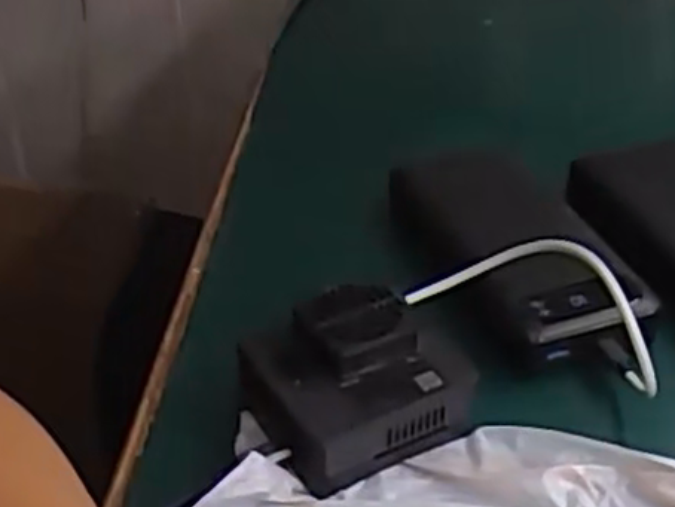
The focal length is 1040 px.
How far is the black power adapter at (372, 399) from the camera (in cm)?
42.5
